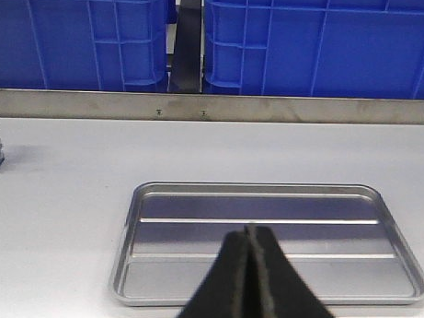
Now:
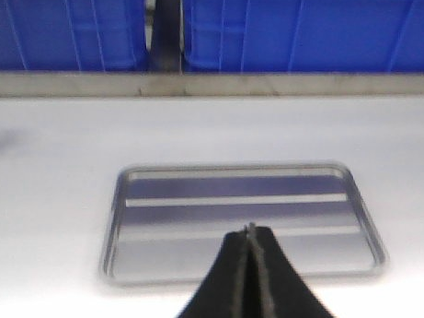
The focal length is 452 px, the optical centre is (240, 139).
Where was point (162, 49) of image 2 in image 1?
[183, 71]
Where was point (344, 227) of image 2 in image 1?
[377, 253]
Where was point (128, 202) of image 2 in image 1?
[143, 219]
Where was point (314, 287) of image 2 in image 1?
[346, 315]
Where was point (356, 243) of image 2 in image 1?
[391, 270]
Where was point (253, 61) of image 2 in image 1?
[275, 83]
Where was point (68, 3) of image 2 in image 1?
[91, 18]
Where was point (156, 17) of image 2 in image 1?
[178, 40]
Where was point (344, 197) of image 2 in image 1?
[375, 222]
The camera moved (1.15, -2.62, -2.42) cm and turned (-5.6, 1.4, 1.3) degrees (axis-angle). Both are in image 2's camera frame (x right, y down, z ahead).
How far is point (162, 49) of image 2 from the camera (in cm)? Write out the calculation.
Match in image 1: (183, 71)
Lens distortion: small
With the camera's turn undone = (183, 71) rotated by (5.6, -1.4, -1.3) degrees = (168, 26)
Parallax in y = 26 - 49 = -23 px
Pixels from centre = 26 - 139 = -113 px
Depth = (focal length * move down - pixels from centre * move ahead) / parallax = (452 * (-2.62) - (-113) * (-2.42)) / (-23) = (-1184.24 - 273.46) / (-23) = -1457.7 / (-23) = 63.4 cm
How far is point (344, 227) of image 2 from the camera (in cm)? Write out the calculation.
Match in image 1: (377, 253)
Lens distortion: small
With the camera's turn undone = (377, 253) rotated by (5.6, -1.4, -1.3) degrees = (365, 203)
Parallax in y = 203 - 227 = -24 px
Pixels from centre = 203 - 139 = 64 px
Depth = (focal length * move down - pixels from centre * move ahead) / parallax = (452 * (-2.62) - 64 * (-2.42)) / (-24) = (-1184.24 - (-154.88)) / (-24) = -1029.36 / (-24) = 42.9 cm
